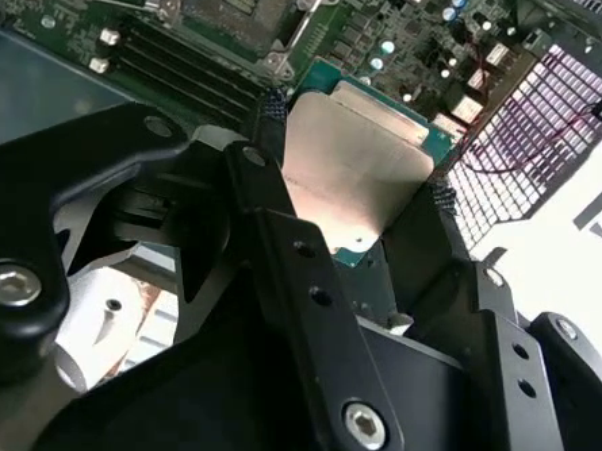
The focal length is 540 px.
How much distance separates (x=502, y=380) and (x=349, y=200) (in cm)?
7.7

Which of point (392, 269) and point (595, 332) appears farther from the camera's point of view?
point (595, 332)

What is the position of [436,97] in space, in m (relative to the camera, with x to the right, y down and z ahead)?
(0.089, -0.084, 0.348)

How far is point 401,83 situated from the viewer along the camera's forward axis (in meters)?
0.346

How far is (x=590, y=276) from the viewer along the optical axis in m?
0.461

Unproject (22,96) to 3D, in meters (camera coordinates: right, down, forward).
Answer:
(-0.164, -0.076, 0.312)

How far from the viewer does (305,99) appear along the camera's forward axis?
0.134 metres

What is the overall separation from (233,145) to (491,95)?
264 mm

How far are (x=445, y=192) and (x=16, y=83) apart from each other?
0.279 m

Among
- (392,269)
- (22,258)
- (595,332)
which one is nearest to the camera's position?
(22,258)

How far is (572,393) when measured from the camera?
0.329ft

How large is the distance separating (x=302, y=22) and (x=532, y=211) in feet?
0.591

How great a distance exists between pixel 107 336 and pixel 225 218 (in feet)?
1.279

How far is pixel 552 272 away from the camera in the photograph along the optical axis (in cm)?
46.0

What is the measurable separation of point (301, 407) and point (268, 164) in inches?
2.25

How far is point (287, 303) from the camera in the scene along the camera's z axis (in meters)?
0.075

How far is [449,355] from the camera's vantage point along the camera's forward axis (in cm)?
10.1

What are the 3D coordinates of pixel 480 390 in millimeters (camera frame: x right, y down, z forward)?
(28, 26, 84)

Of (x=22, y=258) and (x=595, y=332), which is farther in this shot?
(x=595, y=332)

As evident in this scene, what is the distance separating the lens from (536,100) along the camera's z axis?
11.18 inches

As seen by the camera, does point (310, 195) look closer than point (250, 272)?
No

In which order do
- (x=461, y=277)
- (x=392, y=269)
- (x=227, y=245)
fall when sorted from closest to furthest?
(x=227, y=245)
(x=461, y=277)
(x=392, y=269)

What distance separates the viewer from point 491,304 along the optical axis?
0.353 feet
